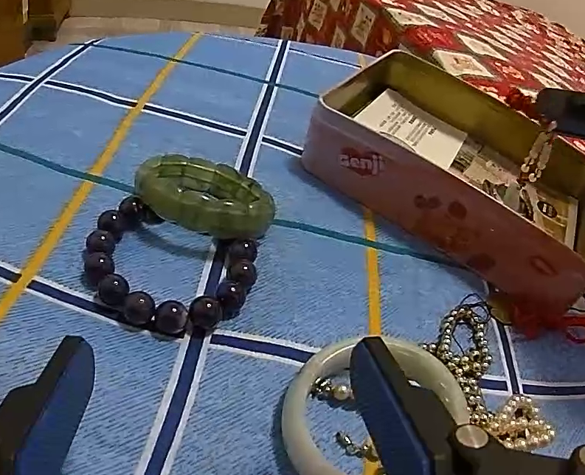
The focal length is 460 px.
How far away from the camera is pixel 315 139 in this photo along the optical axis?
0.270 metres

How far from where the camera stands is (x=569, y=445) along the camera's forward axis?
178mm

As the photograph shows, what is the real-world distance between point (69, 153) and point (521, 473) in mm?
253

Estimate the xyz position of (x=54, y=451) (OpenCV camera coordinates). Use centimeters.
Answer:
(-4.8, 4.5, 7.7)

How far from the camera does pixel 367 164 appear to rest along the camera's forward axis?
0.846 feet

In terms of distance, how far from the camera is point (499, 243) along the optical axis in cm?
23.7

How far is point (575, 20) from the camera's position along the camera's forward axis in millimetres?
2322

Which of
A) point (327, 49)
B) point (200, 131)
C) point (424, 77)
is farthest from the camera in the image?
point (327, 49)

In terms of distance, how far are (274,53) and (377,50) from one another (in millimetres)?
475

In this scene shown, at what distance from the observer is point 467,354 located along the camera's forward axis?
0.648 feet

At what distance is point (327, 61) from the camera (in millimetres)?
403

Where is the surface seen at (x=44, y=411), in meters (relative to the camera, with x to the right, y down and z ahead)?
(-0.048, 0.036, 0.076)

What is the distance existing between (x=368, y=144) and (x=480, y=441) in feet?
0.649

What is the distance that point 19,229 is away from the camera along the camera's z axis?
0.185 metres

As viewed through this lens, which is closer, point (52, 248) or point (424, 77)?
point (52, 248)

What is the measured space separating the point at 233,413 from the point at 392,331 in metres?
0.088

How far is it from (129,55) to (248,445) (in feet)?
0.992

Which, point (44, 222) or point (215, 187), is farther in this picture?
point (215, 187)

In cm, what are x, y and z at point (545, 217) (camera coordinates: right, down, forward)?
(19.6, -1.3, 31.0)

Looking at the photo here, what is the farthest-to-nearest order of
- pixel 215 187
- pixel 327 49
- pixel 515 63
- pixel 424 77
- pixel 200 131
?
pixel 515 63
pixel 327 49
pixel 424 77
pixel 200 131
pixel 215 187

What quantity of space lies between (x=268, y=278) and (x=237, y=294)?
26mm

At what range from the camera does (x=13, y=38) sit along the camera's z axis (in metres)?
1.040

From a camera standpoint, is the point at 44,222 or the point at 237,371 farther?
the point at 44,222
